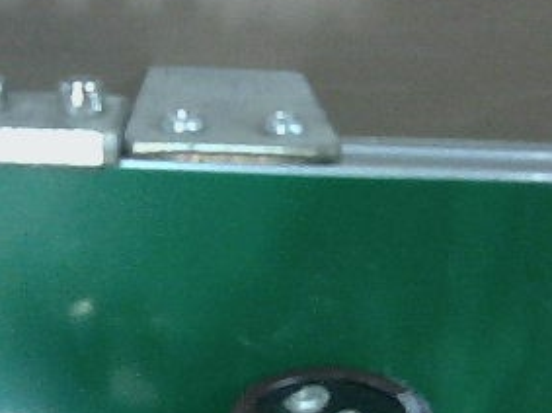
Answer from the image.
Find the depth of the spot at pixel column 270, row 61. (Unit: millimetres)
204 millimetres.
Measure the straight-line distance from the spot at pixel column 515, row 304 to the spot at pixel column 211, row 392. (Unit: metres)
0.053 metres.
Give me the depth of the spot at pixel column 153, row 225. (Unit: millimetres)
141 millimetres.
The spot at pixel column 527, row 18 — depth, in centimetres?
20.5 centimetres.
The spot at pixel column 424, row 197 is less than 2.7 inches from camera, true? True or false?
False.
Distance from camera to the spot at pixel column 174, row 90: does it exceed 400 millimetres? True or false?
False.
